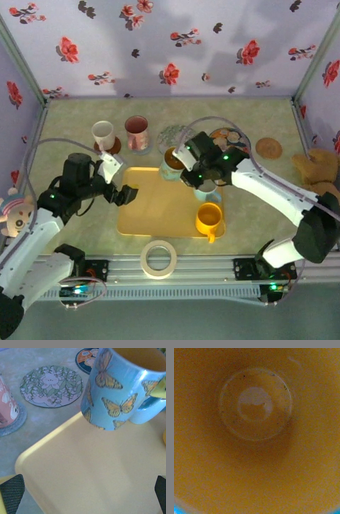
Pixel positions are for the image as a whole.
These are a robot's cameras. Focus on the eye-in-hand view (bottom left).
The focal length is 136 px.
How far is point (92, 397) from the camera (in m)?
0.185
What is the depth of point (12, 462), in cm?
27.4
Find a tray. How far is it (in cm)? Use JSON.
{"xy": [81, 469], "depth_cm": 27.8}
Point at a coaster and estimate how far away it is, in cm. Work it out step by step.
Location: (51, 386)
Endpoints: (20, 386), (83, 386)
Size in the image = 83 - 20 = 63 px
Physical size ~ 17.9 cm
Distance = focal length * physical size / size in the image = 136 * 17.9 / 63 = 38.6 cm
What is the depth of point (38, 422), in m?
0.329
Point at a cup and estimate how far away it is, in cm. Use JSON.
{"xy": [122, 393], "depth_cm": 15.7}
